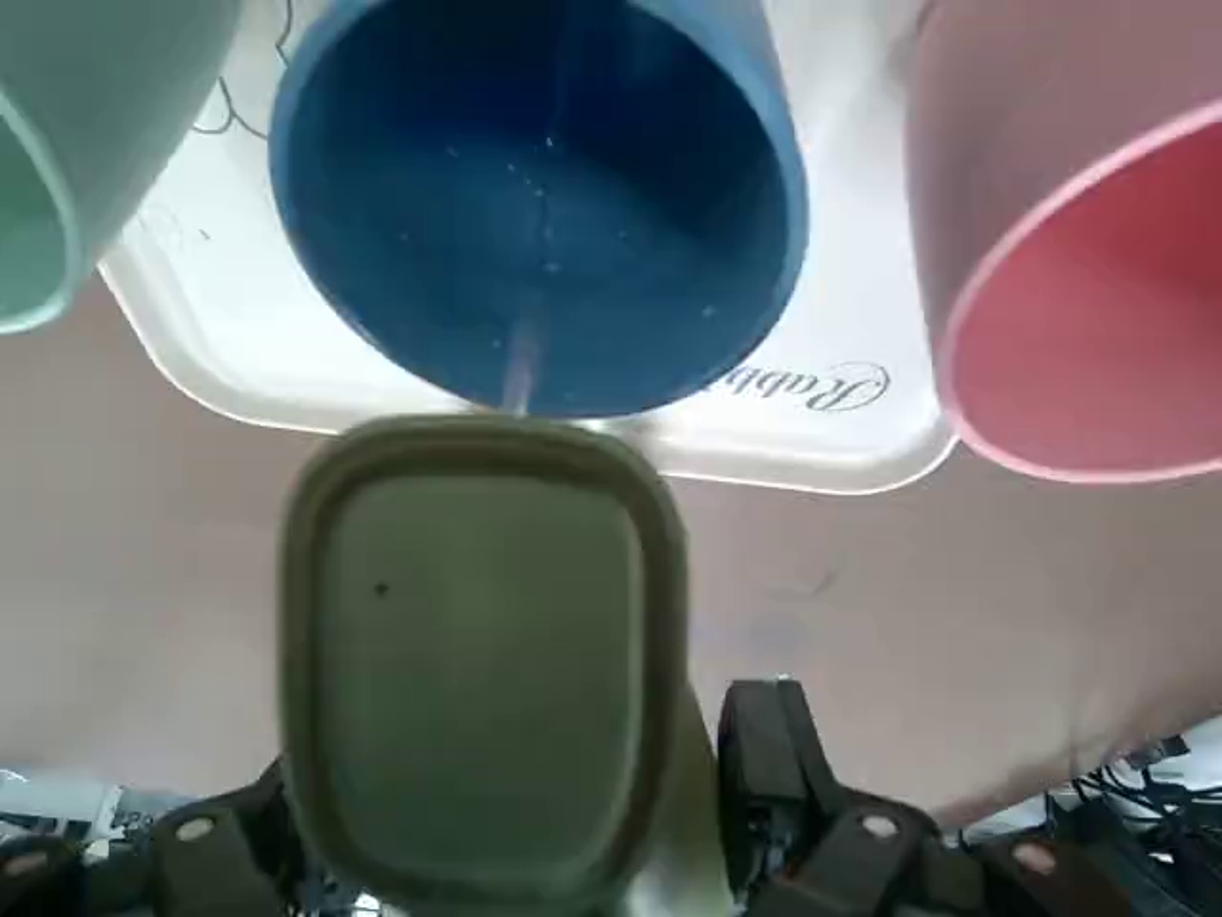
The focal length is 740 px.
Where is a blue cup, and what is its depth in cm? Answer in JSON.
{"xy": [535, 190], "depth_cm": 16.8}
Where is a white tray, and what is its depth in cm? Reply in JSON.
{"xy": [802, 409], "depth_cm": 28.5}
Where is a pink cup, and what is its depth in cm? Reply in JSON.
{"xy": [1087, 251], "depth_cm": 16.8}
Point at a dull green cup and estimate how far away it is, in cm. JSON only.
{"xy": [77, 153], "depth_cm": 11.1}
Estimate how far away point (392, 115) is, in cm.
13.5
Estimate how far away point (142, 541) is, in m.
0.423
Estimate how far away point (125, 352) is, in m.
0.295
